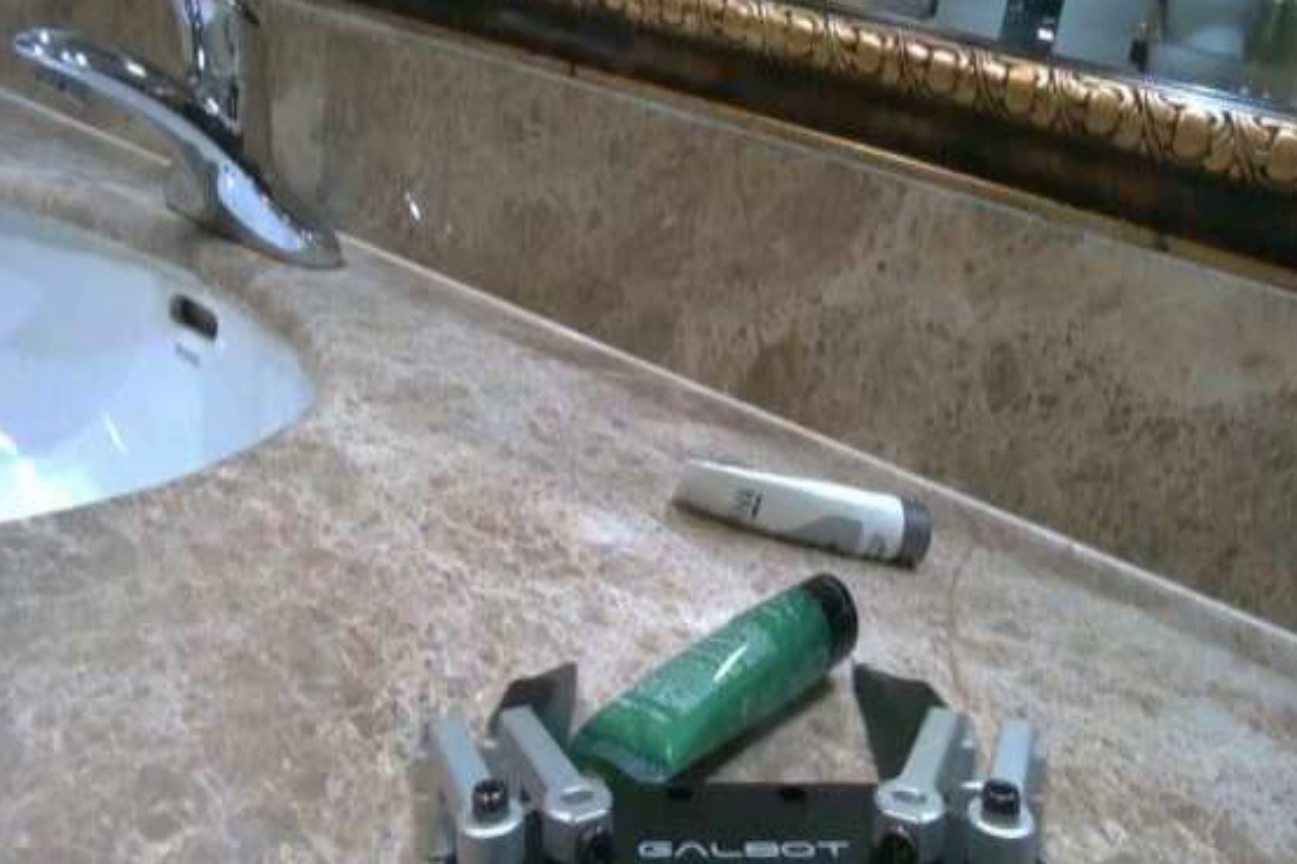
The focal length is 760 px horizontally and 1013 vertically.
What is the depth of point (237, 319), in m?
0.468
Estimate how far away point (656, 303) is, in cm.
48.5
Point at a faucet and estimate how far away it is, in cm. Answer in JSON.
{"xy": [188, 97], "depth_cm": 46.8}
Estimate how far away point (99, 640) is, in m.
0.198
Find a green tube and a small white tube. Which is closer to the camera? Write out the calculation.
Green tube: at (719, 677), depth ≈ 21.4 cm
Small white tube: at (801, 509), depth ≈ 33.4 cm
Comparison: 21.4 < 33.4
Answer: green tube
